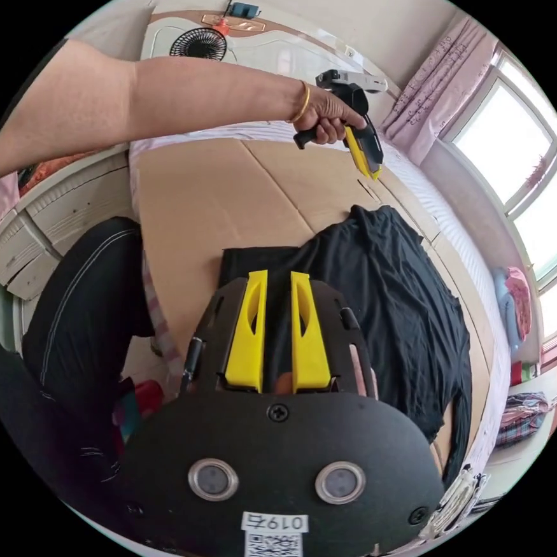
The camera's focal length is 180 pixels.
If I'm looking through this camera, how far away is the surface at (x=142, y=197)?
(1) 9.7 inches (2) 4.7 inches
1

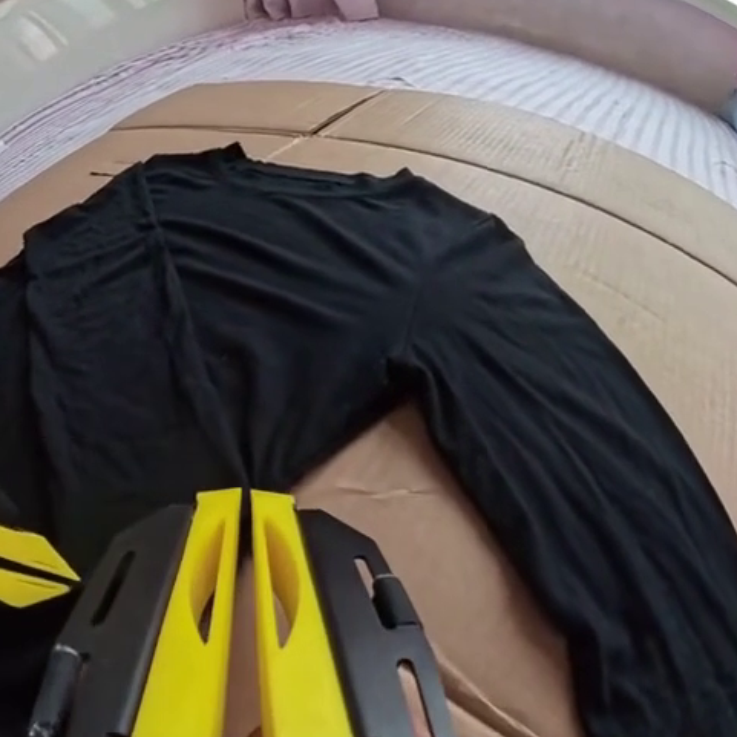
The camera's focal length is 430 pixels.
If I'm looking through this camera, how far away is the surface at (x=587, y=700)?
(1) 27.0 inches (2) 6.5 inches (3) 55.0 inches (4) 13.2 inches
2

